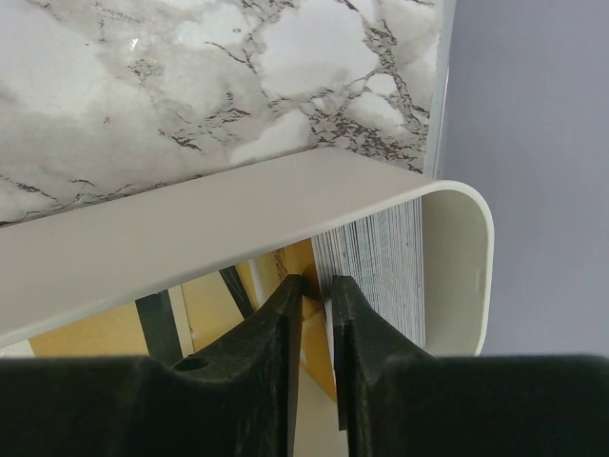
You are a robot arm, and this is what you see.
Compute the depth of the spot at (361, 35) in camera coordinates. Report lengths in inches. Leave out the unit.
7.3
For the log: distance between the spot at (361, 35) and the spot at (40, 196), in inches? Leave out the unit.
5.7
Camera distance of the spot at (90, 276), in inches? Leave out the unit.
4.3
